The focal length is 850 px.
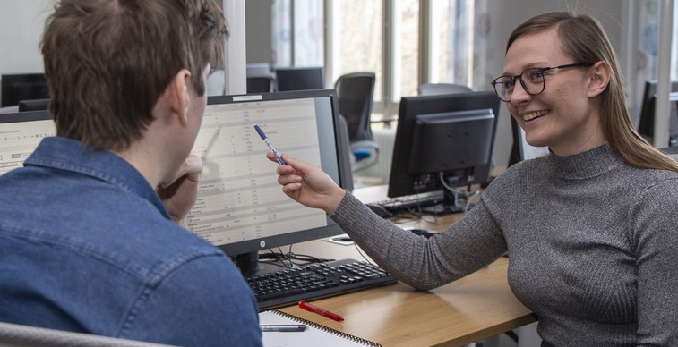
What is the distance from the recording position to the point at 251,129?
6.32 ft

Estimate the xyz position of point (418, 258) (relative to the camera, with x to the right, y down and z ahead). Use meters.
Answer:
(0.17, 0.18, 1.82)

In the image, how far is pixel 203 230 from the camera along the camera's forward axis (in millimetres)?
1840

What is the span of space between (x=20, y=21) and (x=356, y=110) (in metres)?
3.16

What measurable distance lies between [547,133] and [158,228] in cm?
100

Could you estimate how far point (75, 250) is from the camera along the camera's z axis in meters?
0.80

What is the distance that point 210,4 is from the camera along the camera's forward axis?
1.02 metres

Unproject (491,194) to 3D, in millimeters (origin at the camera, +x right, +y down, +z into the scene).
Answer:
(319, 44, 1790)

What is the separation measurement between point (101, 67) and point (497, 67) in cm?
525

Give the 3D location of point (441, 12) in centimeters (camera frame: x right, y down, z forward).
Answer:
(78, -122, 651)

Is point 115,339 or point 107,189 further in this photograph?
point 107,189

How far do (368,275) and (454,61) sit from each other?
4391 mm

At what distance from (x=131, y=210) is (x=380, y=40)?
6.28 meters

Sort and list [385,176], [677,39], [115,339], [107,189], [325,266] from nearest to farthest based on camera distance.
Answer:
1. [115,339]
2. [107,189]
3. [325,266]
4. [677,39]
5. [385,176]

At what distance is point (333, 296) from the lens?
182 centimetres

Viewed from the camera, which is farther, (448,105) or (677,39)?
(677,39)

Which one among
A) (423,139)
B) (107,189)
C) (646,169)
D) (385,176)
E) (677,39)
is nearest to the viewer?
(107,189)

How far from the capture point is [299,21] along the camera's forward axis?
7.37m

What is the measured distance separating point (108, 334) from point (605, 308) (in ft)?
3.37

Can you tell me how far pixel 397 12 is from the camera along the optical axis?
22.3 feet

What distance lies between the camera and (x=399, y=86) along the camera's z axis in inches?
274

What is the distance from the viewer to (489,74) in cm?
596
